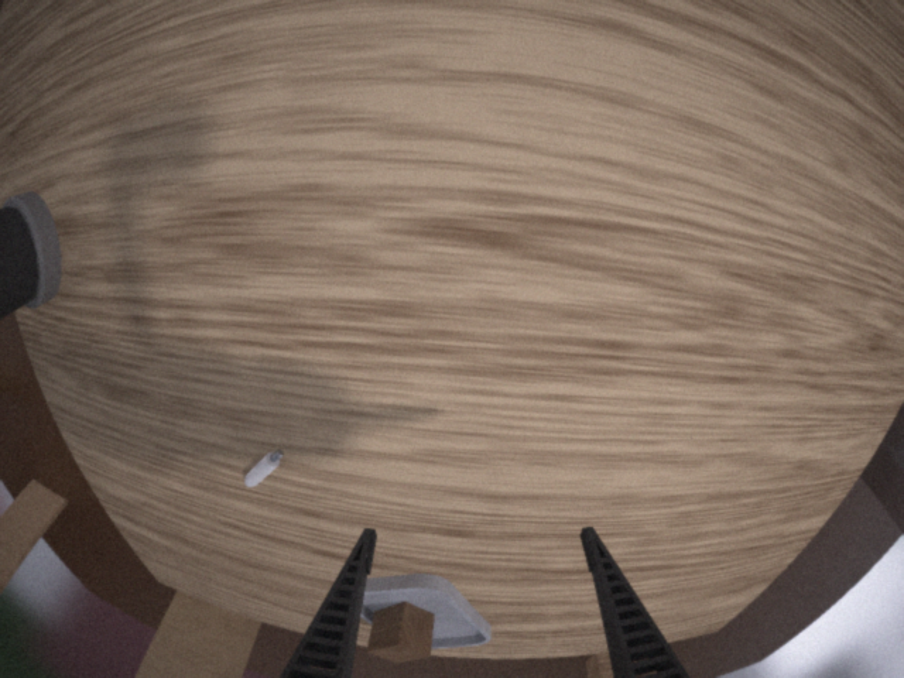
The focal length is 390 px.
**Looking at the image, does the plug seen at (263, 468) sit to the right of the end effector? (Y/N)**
N

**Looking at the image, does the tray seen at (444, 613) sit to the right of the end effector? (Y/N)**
N

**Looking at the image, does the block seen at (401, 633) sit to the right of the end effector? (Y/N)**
N

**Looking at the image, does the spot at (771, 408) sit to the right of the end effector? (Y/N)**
Y

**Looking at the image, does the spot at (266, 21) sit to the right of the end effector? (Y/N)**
N

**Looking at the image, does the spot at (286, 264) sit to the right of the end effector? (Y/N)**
N

